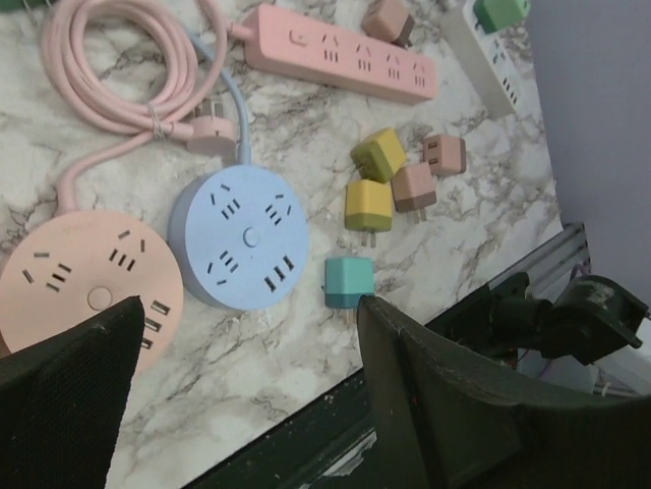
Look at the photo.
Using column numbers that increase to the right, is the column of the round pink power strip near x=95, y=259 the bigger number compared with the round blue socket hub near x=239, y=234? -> no
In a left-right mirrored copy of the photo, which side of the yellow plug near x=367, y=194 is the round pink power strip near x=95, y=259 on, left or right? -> right
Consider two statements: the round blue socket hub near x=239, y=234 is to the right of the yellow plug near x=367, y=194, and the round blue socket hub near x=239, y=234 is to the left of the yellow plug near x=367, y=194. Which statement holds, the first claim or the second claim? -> the second claim
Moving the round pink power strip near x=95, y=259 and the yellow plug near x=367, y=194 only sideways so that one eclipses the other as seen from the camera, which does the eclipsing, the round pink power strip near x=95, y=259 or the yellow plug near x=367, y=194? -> the round pink power strip
